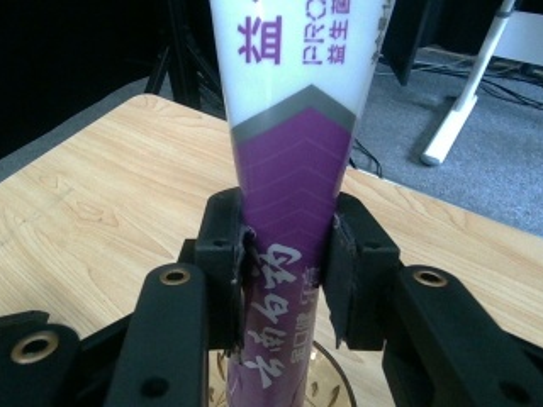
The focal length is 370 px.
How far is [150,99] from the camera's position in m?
0.510

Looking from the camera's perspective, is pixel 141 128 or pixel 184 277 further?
pixel 141 128

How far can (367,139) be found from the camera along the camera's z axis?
141.8 centimetres

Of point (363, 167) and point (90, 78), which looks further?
point (90, 78)

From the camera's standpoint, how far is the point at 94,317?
0.289 metres

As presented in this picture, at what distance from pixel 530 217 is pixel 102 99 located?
156.0 centimetres

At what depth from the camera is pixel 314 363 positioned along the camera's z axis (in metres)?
0.182

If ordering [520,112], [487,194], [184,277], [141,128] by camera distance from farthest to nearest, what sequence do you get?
[520,112] → [487,194] → [141,128] → [184,277]

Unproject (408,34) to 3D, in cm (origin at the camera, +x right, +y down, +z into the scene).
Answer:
(47.7, -59.5, 133.1)

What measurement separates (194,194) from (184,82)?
3.720ft

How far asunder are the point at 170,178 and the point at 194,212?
0.195ft

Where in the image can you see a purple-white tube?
(294, 161)

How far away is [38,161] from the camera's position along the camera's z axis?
1.374 feet

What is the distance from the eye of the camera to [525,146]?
1.384 m

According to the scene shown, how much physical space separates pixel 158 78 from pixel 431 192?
3.395 feet

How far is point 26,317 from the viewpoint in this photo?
25.8cm

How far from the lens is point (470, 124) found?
147.6 cm

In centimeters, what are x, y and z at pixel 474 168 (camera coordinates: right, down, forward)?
(68.4, -11.8, 130.0)
